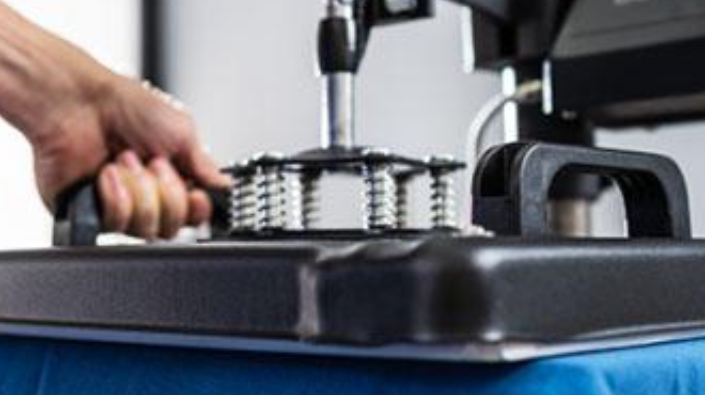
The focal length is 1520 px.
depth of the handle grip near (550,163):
29.1 inches
